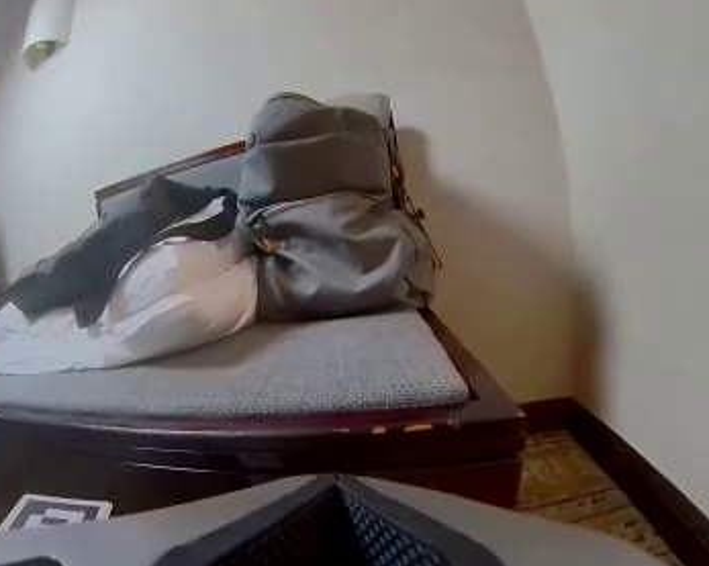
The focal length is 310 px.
**Question:** Order pixel (389, 82) and pixel (603, 164) by distance to the camera: which is closest?
**Answer:** pixel (603, 164)

**Question:** Which is further off, pixel (334, 346) or pixel (289, 417)?
**Answer:** pixel (334, 346)

**Question:** What is the depth separation between pixel (317, 121) and pixel (481, 348), the farther of the two? A rough figure will do.
**Answer:** around 36 cm

